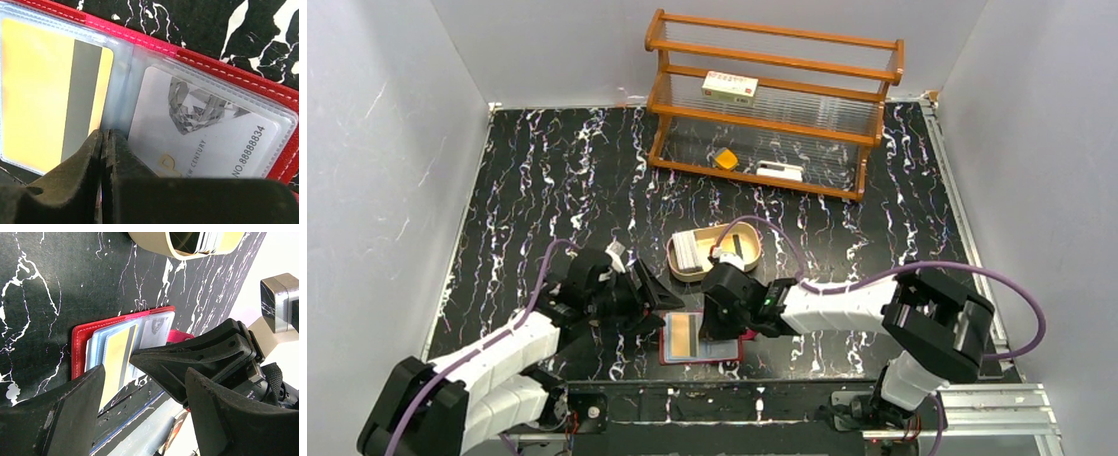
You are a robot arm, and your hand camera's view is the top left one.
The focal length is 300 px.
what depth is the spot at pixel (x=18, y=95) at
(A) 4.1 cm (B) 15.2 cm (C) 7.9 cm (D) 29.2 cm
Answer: B
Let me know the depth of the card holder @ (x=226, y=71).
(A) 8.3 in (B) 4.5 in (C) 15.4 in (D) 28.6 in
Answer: B
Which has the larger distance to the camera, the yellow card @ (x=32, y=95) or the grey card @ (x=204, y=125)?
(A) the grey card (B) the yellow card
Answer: B
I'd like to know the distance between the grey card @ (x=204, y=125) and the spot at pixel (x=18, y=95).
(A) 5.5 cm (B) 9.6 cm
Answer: B
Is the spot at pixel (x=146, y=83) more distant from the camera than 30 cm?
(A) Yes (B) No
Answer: B
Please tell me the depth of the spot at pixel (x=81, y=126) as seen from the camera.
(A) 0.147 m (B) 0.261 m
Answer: A
